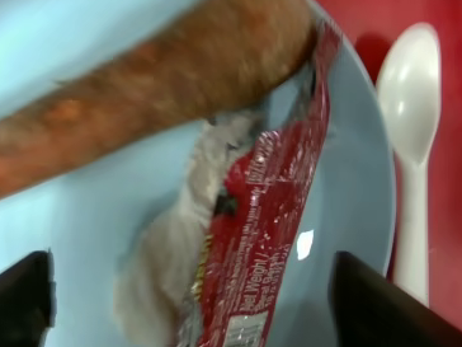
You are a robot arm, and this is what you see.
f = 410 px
<question>Is the red wrapper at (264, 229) within a radius of 0.054 meters around the gripper fingertips? Yes or no?</question>
<answer>Yes</answer>
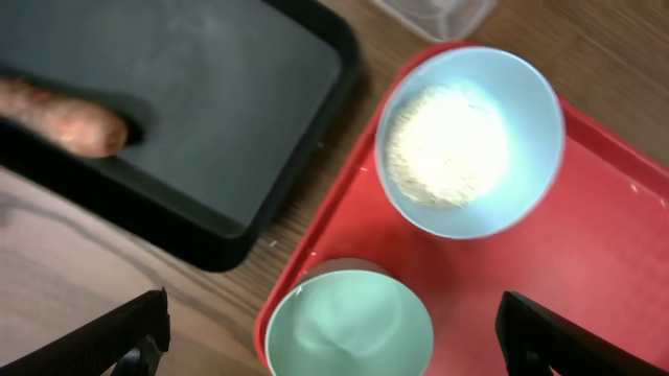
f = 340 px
<question>Is the black tray at (209, 94) within a radius of 0.1 meters around the gripper fingertips? Yes or no?</question>
<answer>No</answer>
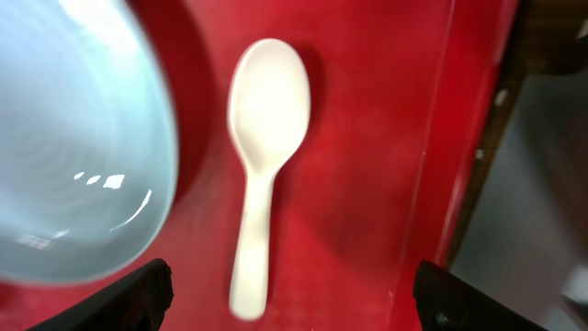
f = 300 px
<question>Is the spoon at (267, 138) within a radius of 0.11 meters around the gripper fingertips? Yes or no?</question>
<answer>Yes</answer>
